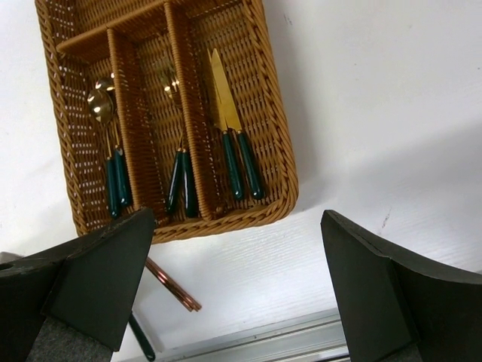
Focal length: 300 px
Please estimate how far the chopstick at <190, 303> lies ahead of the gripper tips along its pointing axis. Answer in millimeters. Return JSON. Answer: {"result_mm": 45}
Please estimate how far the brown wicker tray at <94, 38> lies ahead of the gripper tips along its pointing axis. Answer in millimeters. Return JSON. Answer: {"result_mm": 295}
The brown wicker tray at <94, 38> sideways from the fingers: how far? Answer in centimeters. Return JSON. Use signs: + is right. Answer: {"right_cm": -19.2}
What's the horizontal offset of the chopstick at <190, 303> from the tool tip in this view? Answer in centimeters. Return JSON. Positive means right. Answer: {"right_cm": -7.2}
